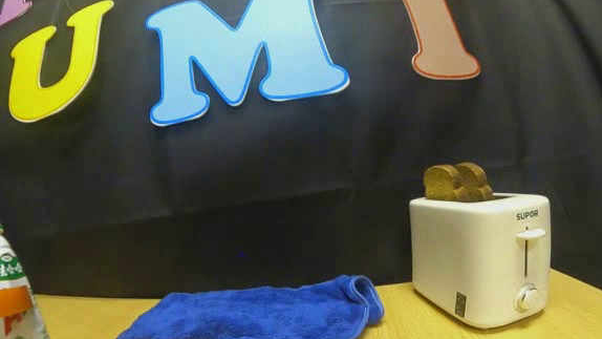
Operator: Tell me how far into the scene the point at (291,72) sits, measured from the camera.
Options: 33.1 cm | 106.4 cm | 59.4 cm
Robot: 59.4 cm
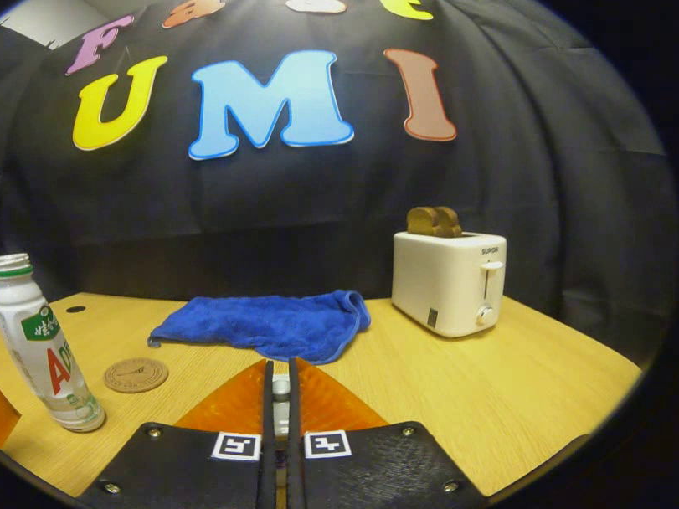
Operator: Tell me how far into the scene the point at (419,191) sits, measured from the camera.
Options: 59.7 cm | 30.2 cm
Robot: 59.7 cm
